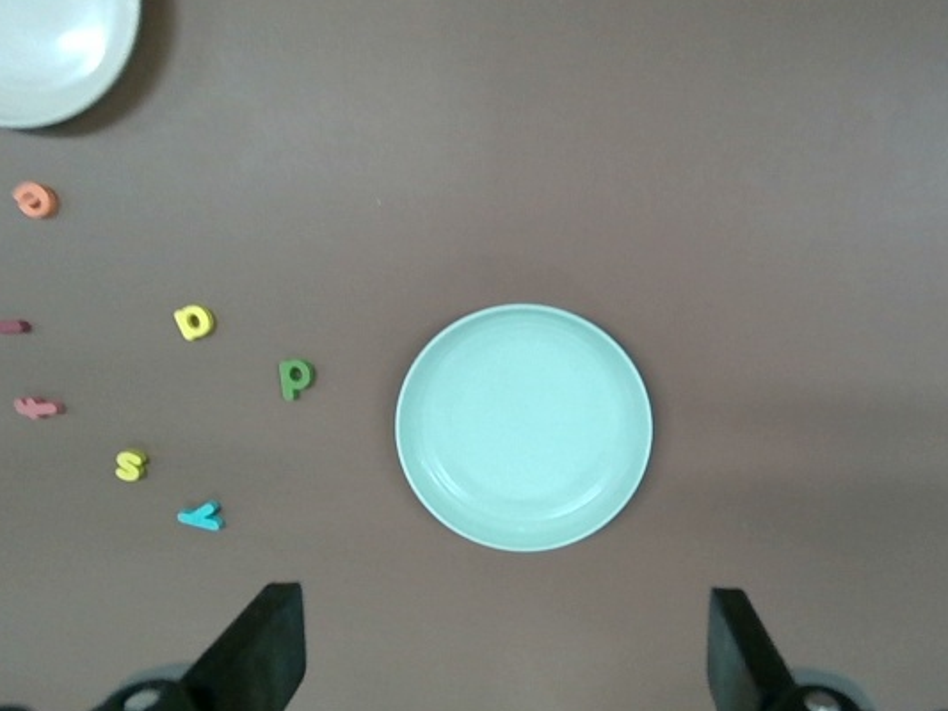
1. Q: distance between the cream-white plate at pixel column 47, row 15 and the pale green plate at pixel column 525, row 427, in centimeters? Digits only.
47.6
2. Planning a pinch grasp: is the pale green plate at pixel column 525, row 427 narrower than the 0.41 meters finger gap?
Yes
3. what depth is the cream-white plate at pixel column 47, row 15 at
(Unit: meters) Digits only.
0.511
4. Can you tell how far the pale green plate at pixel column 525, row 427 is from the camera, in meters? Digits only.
0.552
